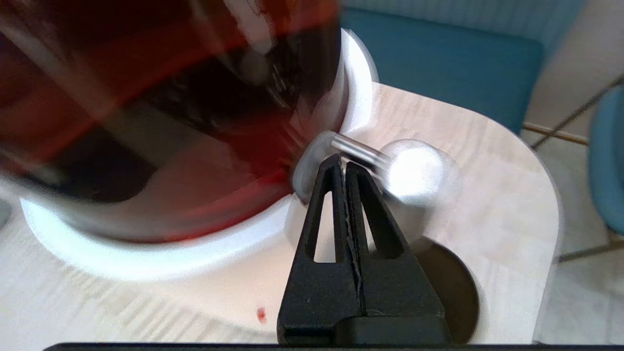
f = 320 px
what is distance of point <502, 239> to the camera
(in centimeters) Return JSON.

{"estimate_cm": 35.5}

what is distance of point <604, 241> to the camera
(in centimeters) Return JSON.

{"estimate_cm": 97.9}

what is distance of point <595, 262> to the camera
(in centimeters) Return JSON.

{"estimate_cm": 94.8}

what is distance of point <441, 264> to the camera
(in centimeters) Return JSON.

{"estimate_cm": 20.8}

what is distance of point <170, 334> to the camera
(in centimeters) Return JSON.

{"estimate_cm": 35.3}

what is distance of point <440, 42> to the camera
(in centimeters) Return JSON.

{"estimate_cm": 100.5}

